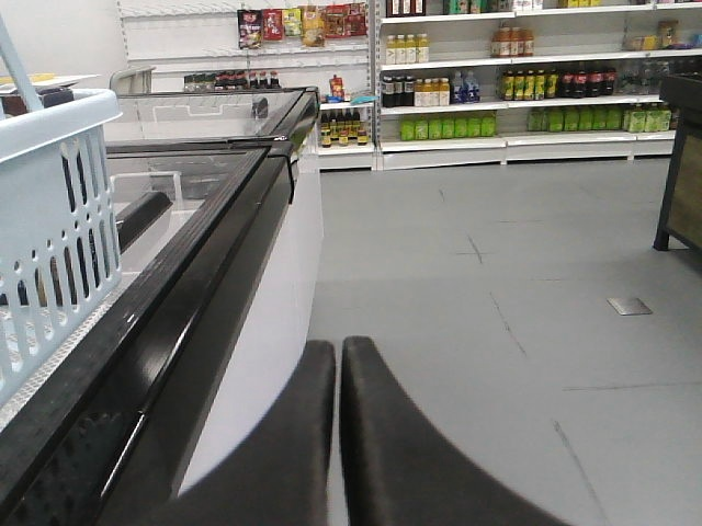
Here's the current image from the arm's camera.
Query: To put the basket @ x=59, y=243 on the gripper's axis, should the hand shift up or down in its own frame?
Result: Go down.
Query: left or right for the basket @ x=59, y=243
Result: It's left for the basket @ x=59, y=243.
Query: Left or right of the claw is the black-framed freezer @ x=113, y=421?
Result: Going by the photo, left.
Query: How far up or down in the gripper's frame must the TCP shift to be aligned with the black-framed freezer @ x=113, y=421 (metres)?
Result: Shift 0.120m down.
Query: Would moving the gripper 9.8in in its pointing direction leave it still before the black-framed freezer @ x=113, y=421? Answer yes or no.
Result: No.
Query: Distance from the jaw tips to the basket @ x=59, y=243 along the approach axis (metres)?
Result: It's 0.215m.
